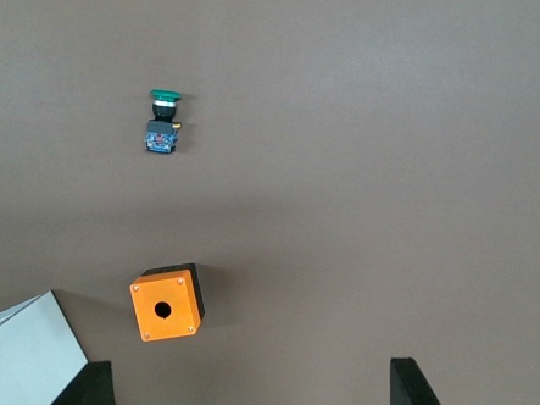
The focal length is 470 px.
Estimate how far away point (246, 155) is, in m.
0.624
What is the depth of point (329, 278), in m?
0.647
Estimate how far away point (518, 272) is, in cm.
63.6
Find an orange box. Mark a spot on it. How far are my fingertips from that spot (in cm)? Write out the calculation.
Where the fingertips would meet: at (252, 367), depth ≈ 16.4 cm
Orange box: at (165, 294), depth ≈ 59.5 cm
Ahead = object depth − fingertip depth = 59.5 − 16.4 = 43.1 cm
Right of the fingertips ≈ -13.8 cm
Down from the fingertips ≈ 6.5 cm
Total distance = √(ahead² + right² + down²) = √(43.1² + (-13.8)² + 6.5²) = 45.7 cm
